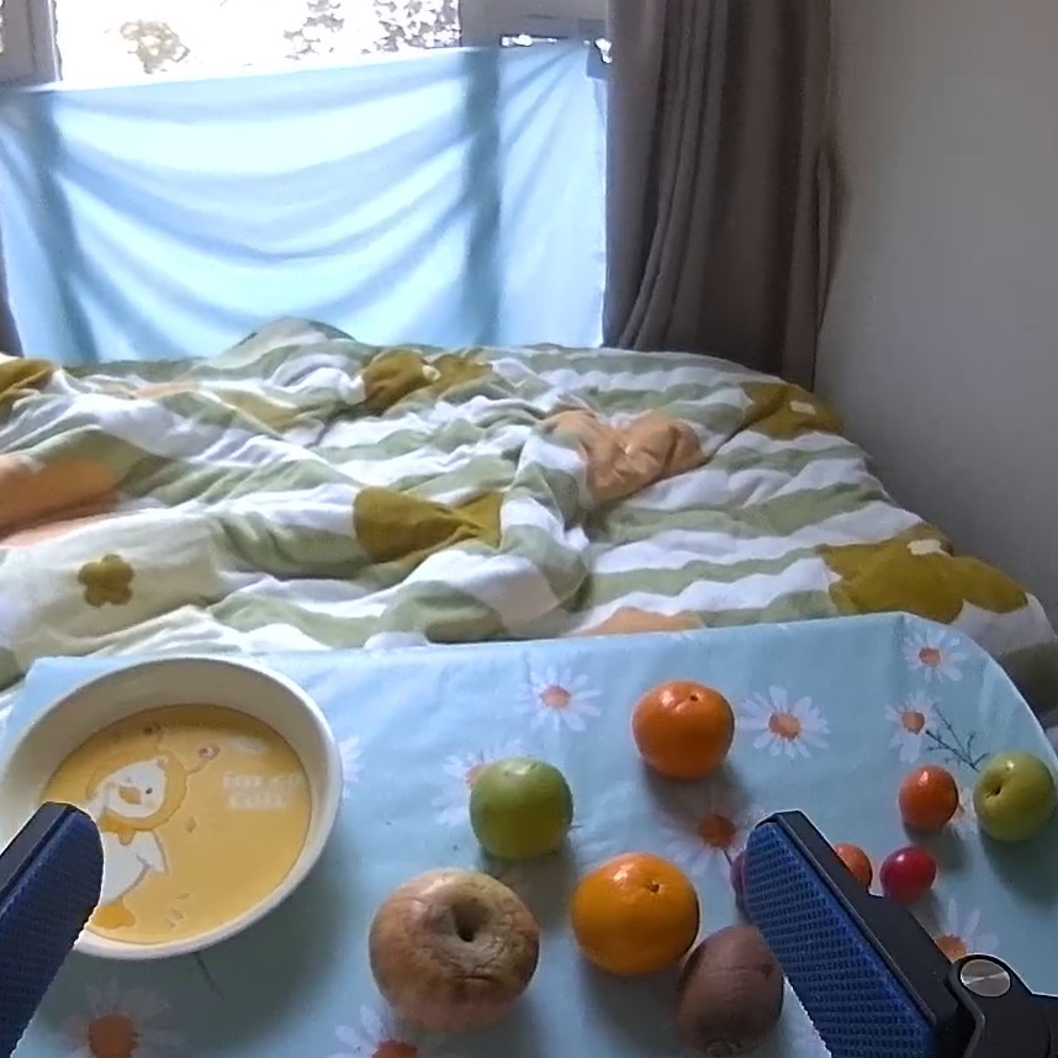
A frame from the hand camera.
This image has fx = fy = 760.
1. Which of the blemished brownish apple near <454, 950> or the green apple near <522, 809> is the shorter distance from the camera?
the blemished brownish apple
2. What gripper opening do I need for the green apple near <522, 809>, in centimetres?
5.1 centimetres
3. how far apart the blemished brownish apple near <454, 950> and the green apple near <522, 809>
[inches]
3.6 inches
